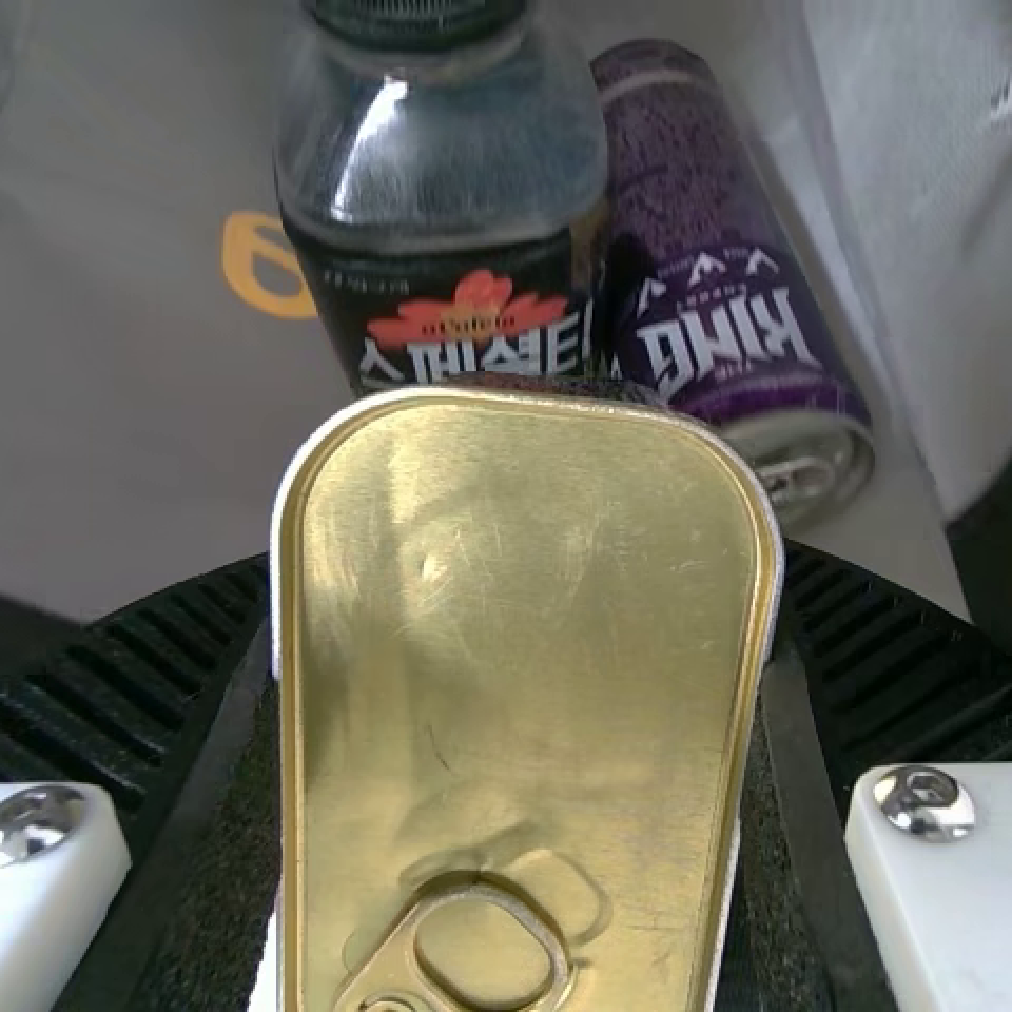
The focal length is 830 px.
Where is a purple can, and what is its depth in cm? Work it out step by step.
Pixel: (724, 275)
Opposite edges: (597, 342), (790, 252)
Apparent size = sqrt((790 - 597)**2 + (342 - 252)**2) = 213 px
Physical size ~ 5.2 cm
Depth = focal length * physical size / apparent size = 830 * 5.2 / 213 = 20.3 cm
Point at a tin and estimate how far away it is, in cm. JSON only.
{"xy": [523, 673], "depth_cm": 9.7}
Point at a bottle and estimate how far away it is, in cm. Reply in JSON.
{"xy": [439, 190], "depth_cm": 15.5}
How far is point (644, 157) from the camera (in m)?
0.218
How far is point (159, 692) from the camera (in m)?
0.083
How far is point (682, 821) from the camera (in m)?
0.099
